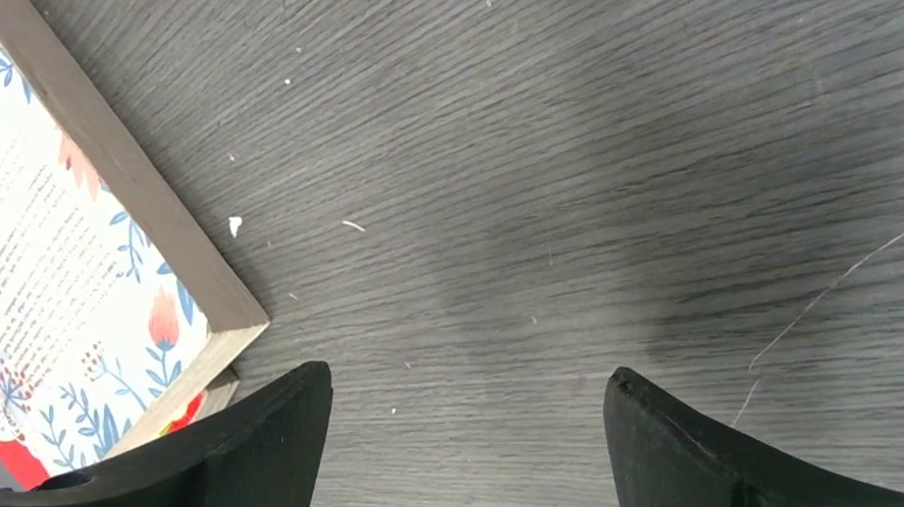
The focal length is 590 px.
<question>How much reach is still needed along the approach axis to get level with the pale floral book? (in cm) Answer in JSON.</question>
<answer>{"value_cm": 7.0}</answer>
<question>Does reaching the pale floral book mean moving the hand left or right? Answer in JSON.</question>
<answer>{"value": "left"}</answer>
